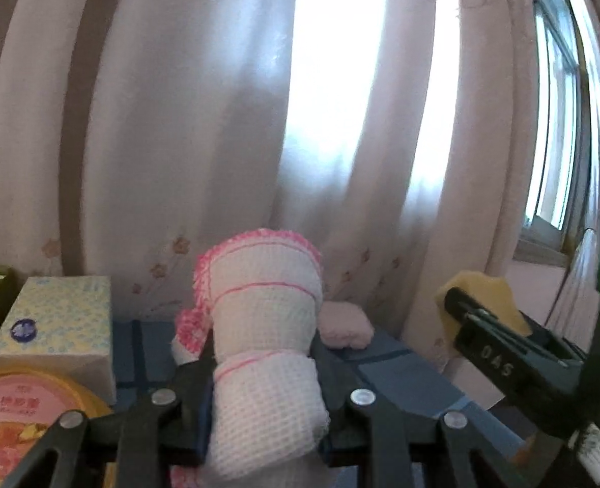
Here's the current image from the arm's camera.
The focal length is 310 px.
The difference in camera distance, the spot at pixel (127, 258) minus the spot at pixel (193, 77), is 3.6 cm.
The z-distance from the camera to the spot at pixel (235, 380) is 7.8 cm.
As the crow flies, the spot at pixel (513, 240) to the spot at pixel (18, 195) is 53.4 cm.
